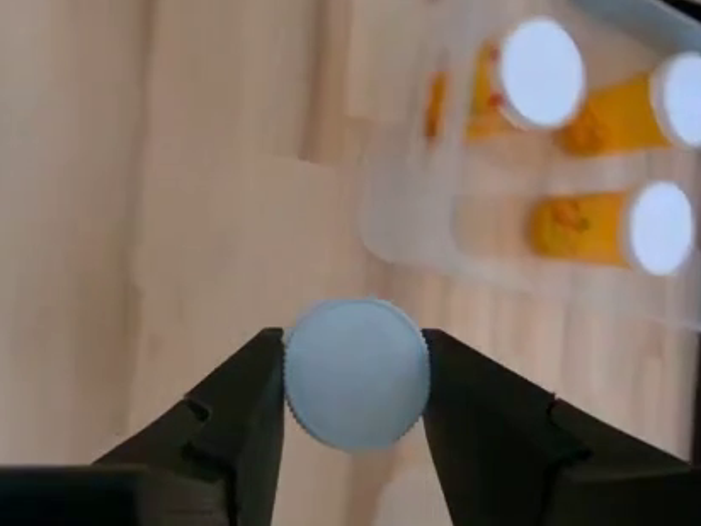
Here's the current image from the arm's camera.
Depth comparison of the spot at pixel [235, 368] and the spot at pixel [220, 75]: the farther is the spot at pixel [220, 75].
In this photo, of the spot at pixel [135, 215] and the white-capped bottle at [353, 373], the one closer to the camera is the white-capped bottle at [353, 373].
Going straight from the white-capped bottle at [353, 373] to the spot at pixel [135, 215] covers 16.8 cm.
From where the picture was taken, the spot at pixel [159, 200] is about 23.5 cm away.
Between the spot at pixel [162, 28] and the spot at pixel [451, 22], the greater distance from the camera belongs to the spot at pixel [451, 22].
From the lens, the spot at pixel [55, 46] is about 21.4 cm away.
